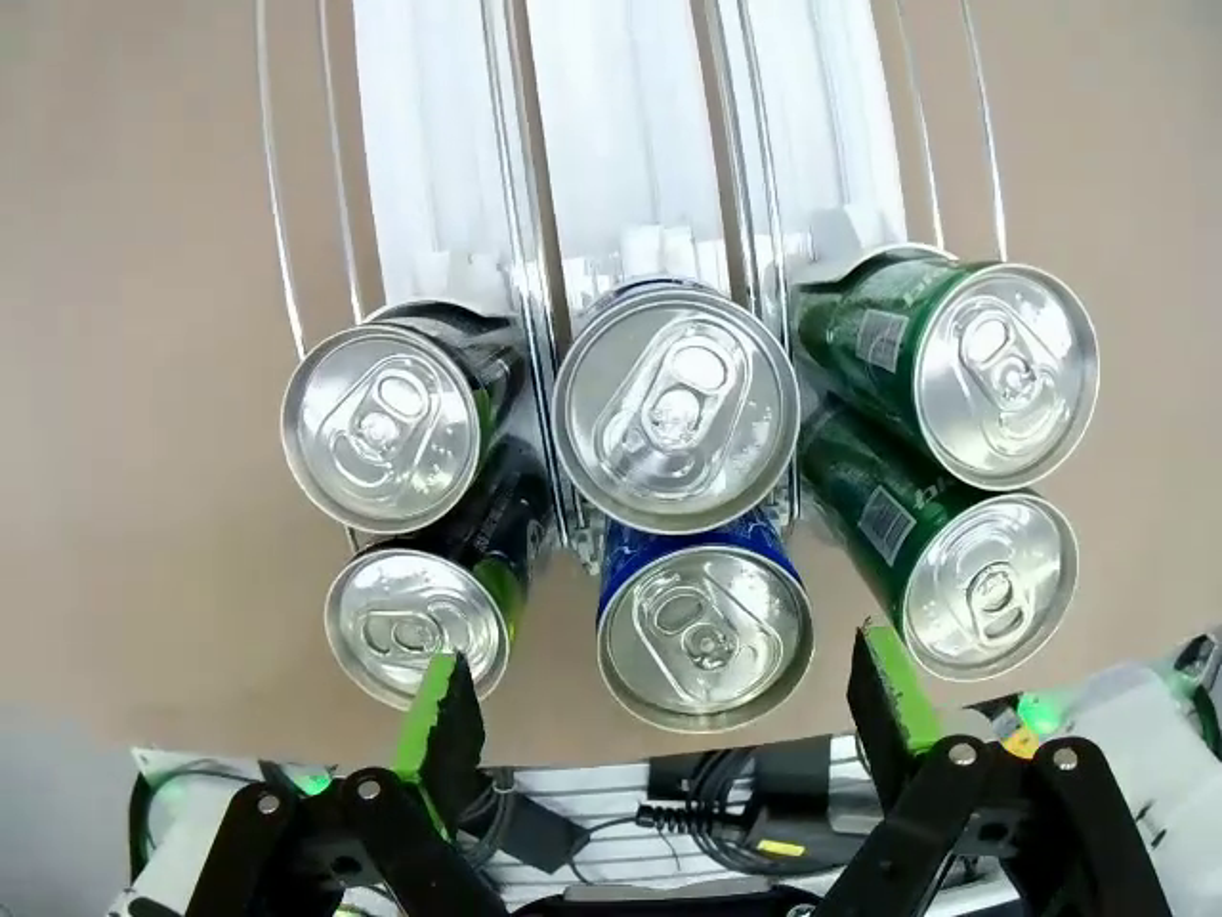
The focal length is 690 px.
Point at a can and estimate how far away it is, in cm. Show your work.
Pixel: (707, 631)
Opposite edges: (597, 632), (811, 615)
Apparent size = √((811 − 597)² + (632 − 615)²) = 215 px
Actual size ≈ 4.9 cm
Depth = focal length × actual size ÷ apparent size = 690 × 4.9 ÷ 215 = 15.7 cm
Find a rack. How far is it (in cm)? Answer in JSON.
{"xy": [548, 172], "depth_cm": 25.3}
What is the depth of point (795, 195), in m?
0.25
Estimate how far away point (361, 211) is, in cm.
26.2
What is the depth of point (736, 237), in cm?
25.9
